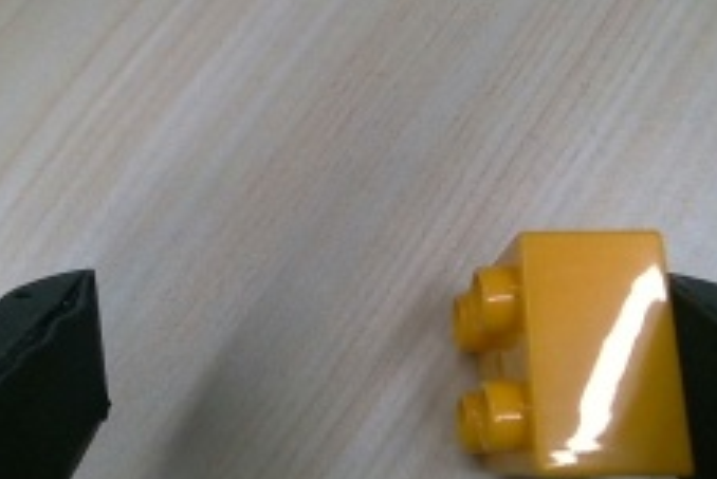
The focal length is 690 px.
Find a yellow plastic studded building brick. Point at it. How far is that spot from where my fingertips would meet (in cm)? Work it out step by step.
Where the fingertips would meet: at (366, 322), depth ≈ 11.4 cm
Yellow plastic studded building brick: at (563, 315), depth ≈ 8.5 cm
Forward = object depth - fingertip depth = 8.5 - 11.4 = -2.9 cm
Right of the fingertips ≈ 2.2 cm
Down from the fingertips ≈ -0.3 cm
Total distance = √(forward² + right² + down²) = √((-2.9)² + 2.2² + (-0.3)²) = 3.7 cm
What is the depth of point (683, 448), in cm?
8.1
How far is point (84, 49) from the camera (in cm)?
13.9
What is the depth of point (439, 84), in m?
0.134
